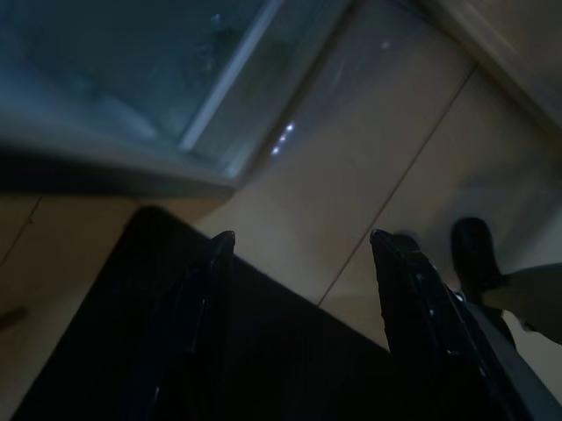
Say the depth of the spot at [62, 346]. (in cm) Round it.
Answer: 81
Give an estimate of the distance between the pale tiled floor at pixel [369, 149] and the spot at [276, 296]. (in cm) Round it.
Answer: 35
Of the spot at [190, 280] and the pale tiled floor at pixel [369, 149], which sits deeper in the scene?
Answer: pale tiled floor at pixel [369, 149]
